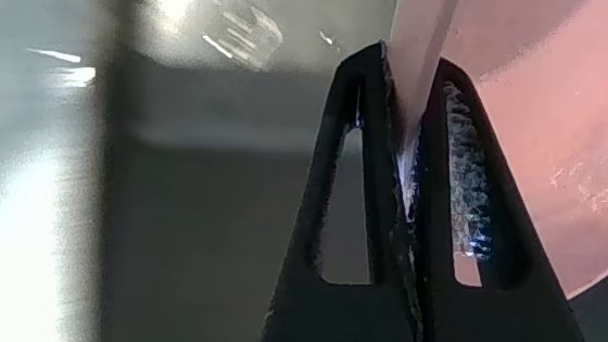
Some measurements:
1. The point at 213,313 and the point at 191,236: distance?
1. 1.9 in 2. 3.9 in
1. 1.9 in
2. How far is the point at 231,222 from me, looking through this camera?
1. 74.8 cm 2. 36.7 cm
2. 36.7 cm
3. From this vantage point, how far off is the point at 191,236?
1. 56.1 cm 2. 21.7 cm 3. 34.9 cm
3. 34.9 cm
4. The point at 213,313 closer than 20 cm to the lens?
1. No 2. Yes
1. No
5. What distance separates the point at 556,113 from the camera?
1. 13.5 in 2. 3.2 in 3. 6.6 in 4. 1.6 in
3. 6.6 in
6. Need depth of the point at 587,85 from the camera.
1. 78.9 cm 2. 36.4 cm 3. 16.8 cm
3. 16.8 cm
